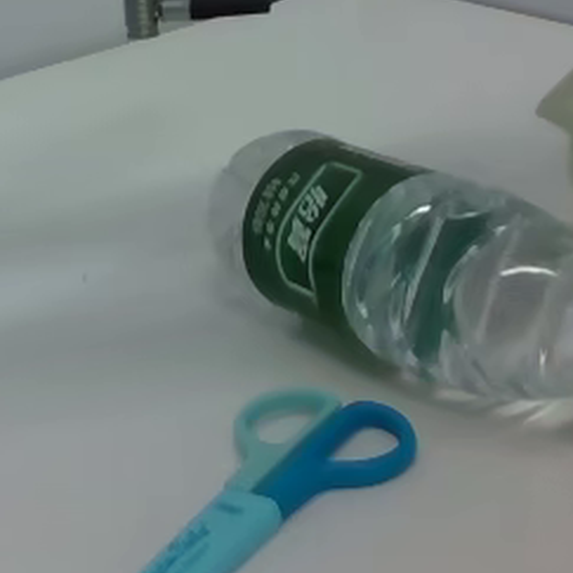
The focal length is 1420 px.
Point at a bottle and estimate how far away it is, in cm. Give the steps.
Pixel: (451, 277)
Opposite edges: (432, 386), (493, 190)
Span in the image = √((493 − 432)² + (386 − 190)²) = 205 px
Actual span ≈ 5.9 cm
Distance from the camera = focal length × actual span / span in the image = 1420 × 5.9 / 205 = 40.9 cm
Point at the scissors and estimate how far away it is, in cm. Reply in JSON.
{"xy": [277, 477], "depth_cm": 38.4}
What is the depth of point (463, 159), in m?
0.599
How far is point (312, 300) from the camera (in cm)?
44.2
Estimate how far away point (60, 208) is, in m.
0.637
